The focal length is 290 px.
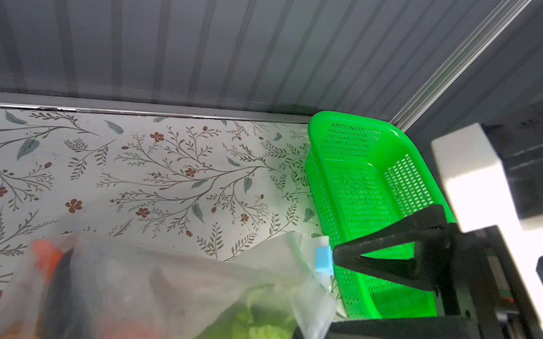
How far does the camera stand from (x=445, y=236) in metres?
0.17

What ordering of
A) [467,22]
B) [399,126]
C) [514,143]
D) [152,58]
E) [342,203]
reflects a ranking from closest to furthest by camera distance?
1. [514,143]
2. [152,58]
3. [342,203]
4. [467,22]
5. [399,126]

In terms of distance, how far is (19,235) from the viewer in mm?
351

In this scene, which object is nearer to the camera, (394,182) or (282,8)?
(282,8)

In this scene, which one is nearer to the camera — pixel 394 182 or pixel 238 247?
pixel 238 247

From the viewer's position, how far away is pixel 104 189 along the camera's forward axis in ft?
1.35

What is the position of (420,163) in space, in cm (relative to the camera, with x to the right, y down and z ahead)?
(30.7, -1.1, 55.8)

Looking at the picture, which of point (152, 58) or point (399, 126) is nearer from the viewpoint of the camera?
point (152, 58)

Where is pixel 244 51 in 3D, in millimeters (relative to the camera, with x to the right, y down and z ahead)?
(-43, -189, 512)

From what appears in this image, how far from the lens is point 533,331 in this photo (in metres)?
0.11

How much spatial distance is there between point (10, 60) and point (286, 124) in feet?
1.37

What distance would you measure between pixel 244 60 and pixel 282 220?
271 millimetres

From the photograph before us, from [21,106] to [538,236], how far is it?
56.1cm

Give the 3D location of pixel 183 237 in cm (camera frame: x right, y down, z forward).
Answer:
(-11.7, 8.7, 41.1)

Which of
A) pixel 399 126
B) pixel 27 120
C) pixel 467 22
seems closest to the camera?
pixel 27 120

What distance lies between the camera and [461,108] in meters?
0.67

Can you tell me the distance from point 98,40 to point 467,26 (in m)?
0.70

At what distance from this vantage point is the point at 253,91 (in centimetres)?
59.2

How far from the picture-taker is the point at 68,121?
1.464 ft

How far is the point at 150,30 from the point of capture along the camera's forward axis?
44.4cm

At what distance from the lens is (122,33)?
1.439 feet

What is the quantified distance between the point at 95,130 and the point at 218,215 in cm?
20.8

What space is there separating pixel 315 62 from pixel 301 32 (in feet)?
0.25
